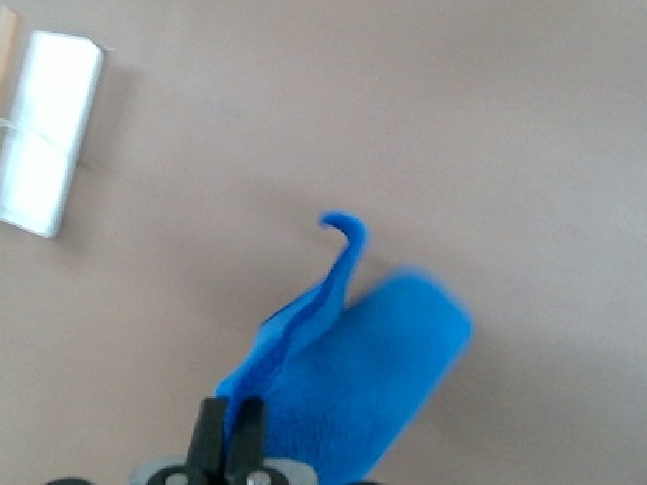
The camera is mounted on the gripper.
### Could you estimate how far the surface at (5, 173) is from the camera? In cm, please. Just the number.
73.2

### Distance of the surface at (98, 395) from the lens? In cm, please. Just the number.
66.3

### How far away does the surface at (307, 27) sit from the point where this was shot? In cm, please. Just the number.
59.8

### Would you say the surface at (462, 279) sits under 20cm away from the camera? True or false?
False

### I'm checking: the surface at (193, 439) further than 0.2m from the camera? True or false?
False

